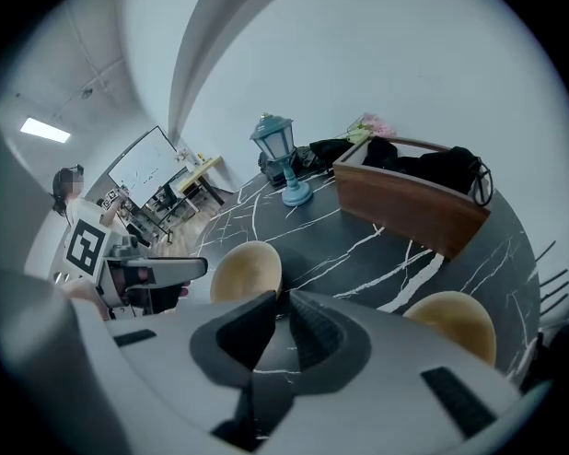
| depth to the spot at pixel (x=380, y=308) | 5.2 in |
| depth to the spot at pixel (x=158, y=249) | 93.2 in |
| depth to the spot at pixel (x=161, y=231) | 103.1 in |
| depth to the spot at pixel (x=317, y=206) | 11.1 in |
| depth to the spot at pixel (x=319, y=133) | 20.3 in |
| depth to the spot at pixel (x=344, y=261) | 7.5 in |
